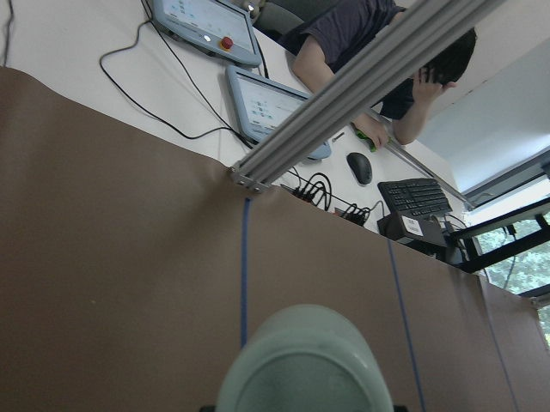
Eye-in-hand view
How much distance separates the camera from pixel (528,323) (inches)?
Depth: 47.7 inches.
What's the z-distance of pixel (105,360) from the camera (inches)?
Roughly 16.2 inches.
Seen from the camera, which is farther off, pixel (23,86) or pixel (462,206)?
It's pixel (462,206).
